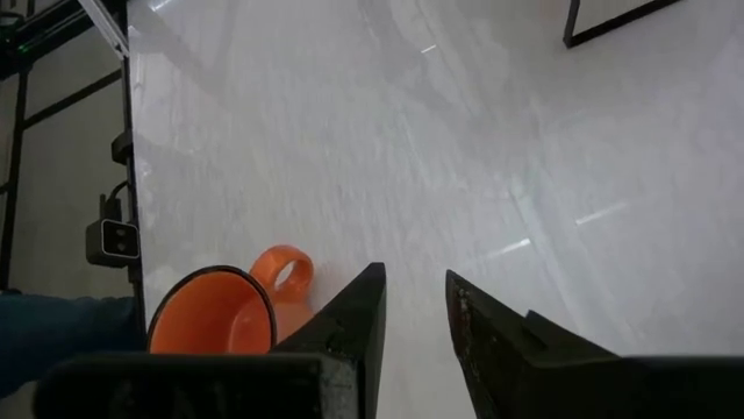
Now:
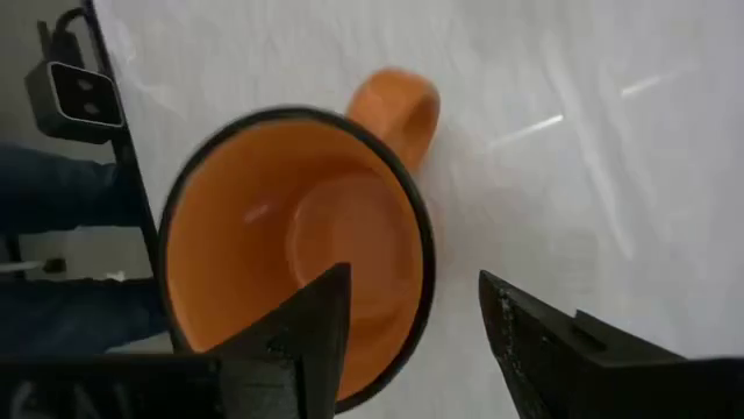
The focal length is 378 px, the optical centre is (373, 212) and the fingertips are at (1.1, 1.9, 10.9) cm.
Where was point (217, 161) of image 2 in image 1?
[185, 292]
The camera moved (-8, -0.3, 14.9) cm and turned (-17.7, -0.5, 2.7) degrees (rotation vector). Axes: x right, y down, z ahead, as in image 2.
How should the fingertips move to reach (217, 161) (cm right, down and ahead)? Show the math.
In image 1: (185, 292)
Lens distortion: small, but the shift is too small to rely on once the turn is undone
Depth by eye ≈ 15.0 cm
Right of the camera = (x - centre x) × depth / focal length = (217 - 373) × 15.0 / 378 = -6.2 cm
Down from the camera = (y - centre y) × depth / focal length = (161 - 212) × 15.0 / 378 = -2.0 cm
Offset = (right, down, depth) - fingertips = (-6.2, -2.0, 15.0) - (1.1, 1.9, 10.9) = (-7.3, -3.9, 4.1) cm
Would the fingertips close on that exact spot? no
